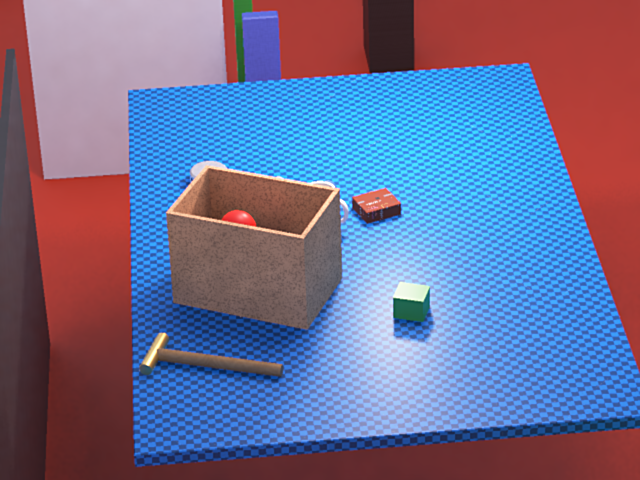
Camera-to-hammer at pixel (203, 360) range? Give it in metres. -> 4.20 meters
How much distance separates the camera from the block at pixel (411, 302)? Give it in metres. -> 4.30 meters
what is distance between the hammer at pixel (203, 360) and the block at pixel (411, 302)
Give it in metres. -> 0.44 meters
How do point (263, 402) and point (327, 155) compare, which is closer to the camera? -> point (263, 402)
